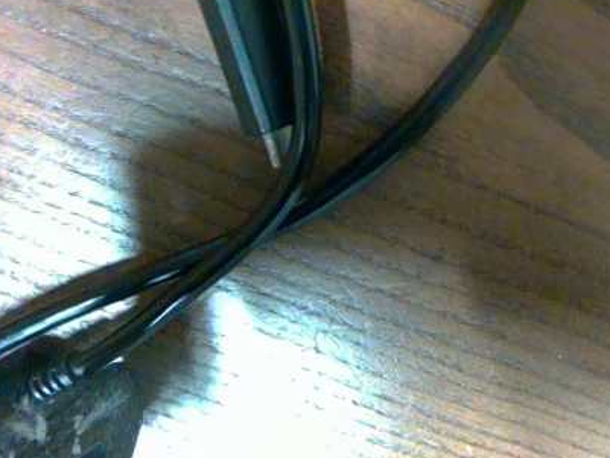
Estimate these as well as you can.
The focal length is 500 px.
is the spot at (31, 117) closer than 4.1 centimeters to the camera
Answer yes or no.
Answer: no
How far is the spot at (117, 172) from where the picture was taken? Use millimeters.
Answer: I'd estimate 92 millimeters.
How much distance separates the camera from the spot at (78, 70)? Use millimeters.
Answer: That's 88 millimeters.
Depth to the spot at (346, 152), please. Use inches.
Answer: The spot at (346, 152) sits about 3.4 inches away.
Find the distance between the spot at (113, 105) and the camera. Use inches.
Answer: Close to 3.5 inches.
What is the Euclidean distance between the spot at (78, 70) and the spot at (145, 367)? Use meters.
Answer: Somewhere around 0.057 meters.
